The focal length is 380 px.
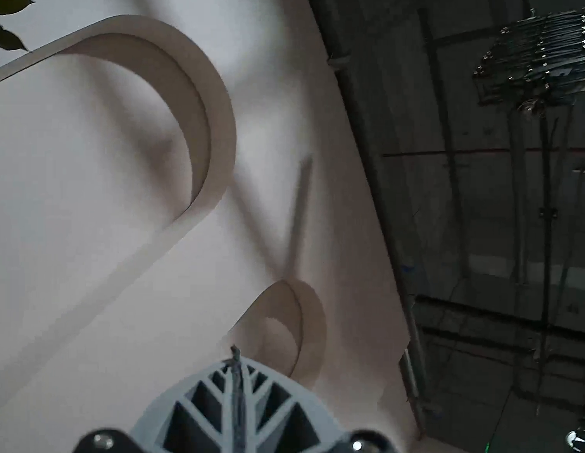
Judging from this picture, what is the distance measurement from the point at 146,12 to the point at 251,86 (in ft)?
1.82

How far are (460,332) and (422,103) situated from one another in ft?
8.49

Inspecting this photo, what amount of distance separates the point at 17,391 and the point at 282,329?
4.936 ft

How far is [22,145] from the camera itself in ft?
3.73

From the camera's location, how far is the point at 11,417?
3.134 feet

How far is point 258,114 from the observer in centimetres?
173.5

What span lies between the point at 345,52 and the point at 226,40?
2.821 feet

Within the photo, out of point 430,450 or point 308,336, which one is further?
point 430,450

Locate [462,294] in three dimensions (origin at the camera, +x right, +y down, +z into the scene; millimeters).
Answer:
(2244, 862, 4972)

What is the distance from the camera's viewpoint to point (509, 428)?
4490 millimetres

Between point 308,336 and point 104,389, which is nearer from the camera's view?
point 104,389

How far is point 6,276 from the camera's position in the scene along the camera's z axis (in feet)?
3.63

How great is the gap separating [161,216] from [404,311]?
2.32 m

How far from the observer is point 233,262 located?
1.66 metres

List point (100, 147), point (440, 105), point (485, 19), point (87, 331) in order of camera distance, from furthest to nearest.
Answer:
point (440, 105) → point (485, 19) → point (100, 147) → point (87, 331)

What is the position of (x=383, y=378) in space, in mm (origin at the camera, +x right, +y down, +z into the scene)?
(750, 1195, 2955)

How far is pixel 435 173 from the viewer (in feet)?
13.88

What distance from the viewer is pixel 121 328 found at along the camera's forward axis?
125.0cm

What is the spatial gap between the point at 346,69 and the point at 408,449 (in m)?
4.13

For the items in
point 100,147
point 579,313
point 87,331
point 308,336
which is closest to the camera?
point 87,331

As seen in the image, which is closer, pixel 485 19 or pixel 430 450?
pixel 485 19

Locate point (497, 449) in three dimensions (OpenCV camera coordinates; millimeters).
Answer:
(2598, 2706, 4307)

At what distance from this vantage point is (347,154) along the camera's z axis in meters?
2.35
